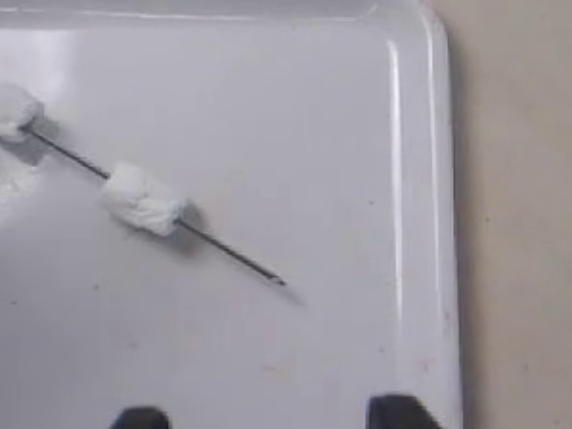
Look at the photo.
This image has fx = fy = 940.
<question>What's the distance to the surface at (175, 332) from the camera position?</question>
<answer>305 millimetres</answer>
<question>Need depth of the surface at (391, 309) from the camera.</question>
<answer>305 millimetres</answer>
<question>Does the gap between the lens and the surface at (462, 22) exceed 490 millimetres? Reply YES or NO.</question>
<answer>NO</answer>
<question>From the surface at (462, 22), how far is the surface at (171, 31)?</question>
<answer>102 millimetres</answer>
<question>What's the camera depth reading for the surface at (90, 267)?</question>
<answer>311 millimetres</answer>
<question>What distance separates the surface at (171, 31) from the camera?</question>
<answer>332 millimetres</answer>
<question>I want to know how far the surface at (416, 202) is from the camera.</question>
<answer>313 millimetres</answer>
